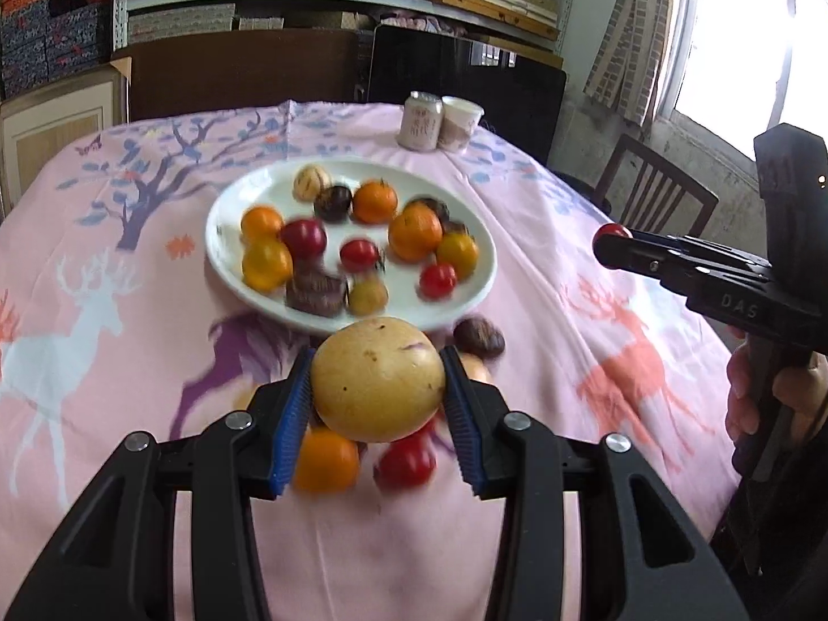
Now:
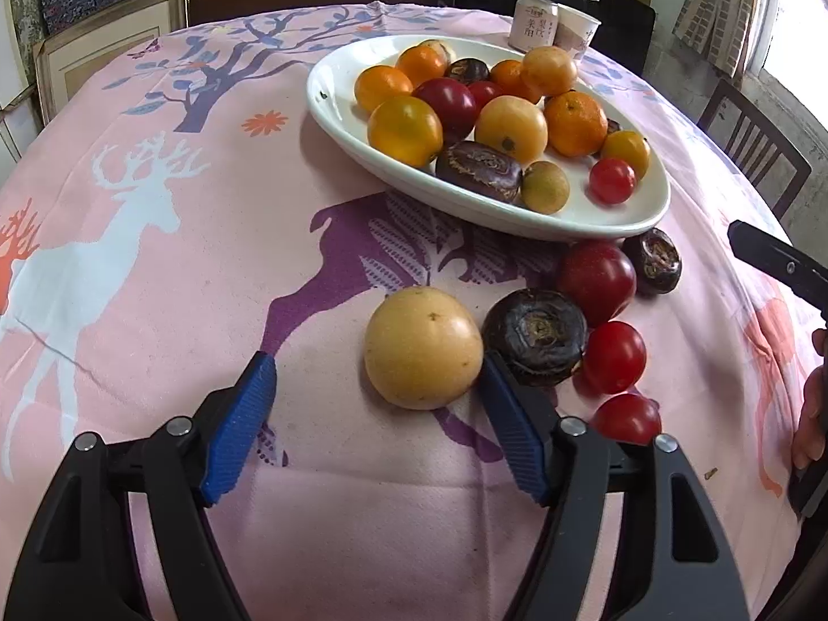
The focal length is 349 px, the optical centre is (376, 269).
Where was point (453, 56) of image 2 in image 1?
[325, 182]
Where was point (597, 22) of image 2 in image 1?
[480, 112]
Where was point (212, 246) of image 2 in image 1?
[146, 346]
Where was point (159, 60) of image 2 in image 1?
[101, 162]
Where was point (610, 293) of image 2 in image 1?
hidden
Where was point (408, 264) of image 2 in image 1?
[269, 360]
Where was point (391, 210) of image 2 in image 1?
[260, 322]
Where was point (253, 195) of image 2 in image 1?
[171, 309]
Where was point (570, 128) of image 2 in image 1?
[406, 240]
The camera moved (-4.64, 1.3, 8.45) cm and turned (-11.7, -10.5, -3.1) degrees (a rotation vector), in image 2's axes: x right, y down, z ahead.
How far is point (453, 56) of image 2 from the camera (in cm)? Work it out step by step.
Match in image 1: (325, 182)
Lens distortion: too large to triangulate
Depth by eye ≈ 24.8 cm
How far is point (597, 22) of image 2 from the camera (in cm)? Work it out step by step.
Match in image 1: (480, 112)
Lens distortion: too large to triangulate
Depth by eye ≈ 33.1 cm
